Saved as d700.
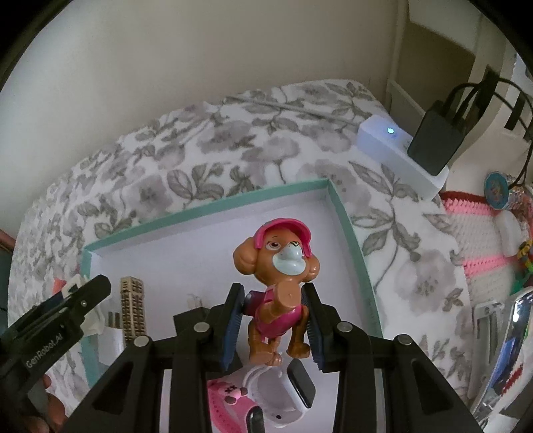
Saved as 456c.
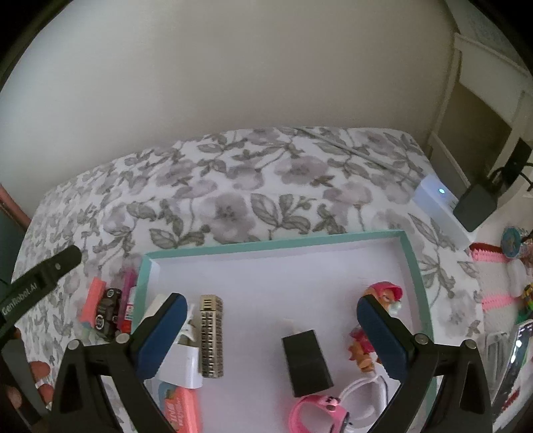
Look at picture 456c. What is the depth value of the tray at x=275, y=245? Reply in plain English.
The tray at x=275, y=245 lies at roughly 0.201 m from the camera.
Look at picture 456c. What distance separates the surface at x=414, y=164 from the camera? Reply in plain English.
Seen from the camera, the surface at x=414, y=164 lies at a depth of 0.278 m.
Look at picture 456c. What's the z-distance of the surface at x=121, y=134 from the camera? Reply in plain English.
The camera sees the surface at x=121, y=134 at a depth of 0.371 m.
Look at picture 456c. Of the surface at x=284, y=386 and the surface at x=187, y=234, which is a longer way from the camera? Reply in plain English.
Comparing the surface at x=284, y=386 with the surface at x=187, y=234, the object at greater depth is the surface at x=187, y=234.
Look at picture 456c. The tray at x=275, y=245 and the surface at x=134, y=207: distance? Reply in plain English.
The real-world distance between the tray at x=275, y=245 and the surface at x=134, y=207 is approximately 0.234 m.
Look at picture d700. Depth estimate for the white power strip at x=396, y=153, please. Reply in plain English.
The white power strip at x=396, y=153 lies at roughly 0.176 m from the camera.
